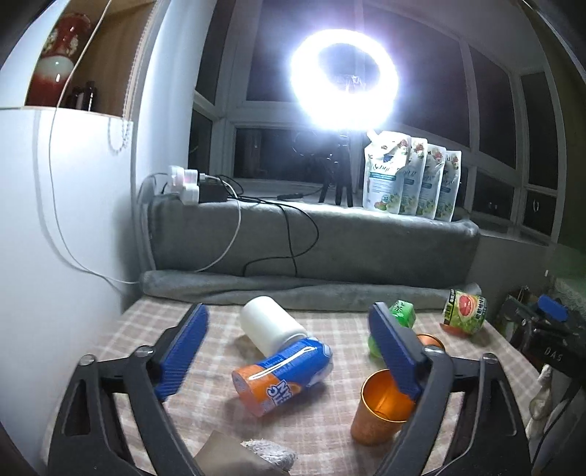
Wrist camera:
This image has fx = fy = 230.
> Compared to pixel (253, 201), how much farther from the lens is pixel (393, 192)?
7.1 cm.
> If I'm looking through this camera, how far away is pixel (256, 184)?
115.8 cm.
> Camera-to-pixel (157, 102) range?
42.2 cm.
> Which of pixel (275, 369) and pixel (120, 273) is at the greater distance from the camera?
Pixel (120, 273).
